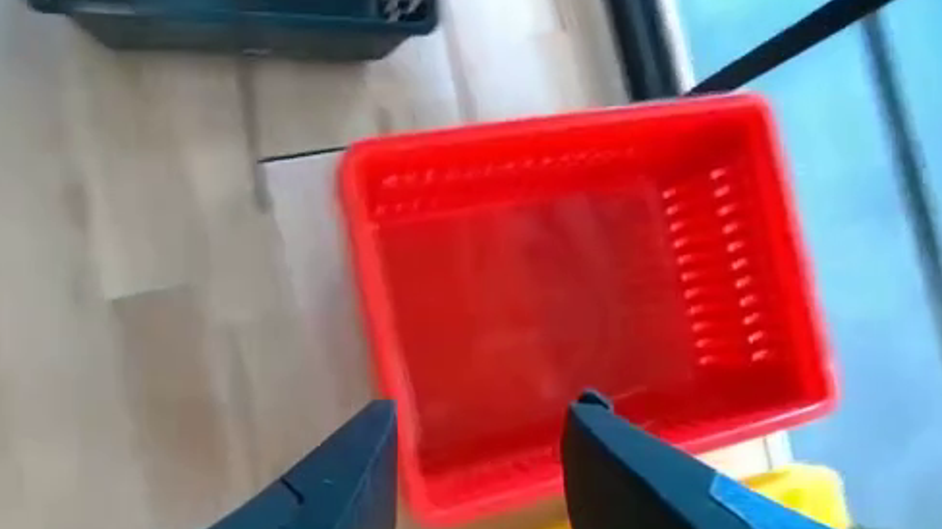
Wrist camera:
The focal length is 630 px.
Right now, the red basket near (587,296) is 20 cm from the gripper tips.
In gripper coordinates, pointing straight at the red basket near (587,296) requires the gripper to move down.
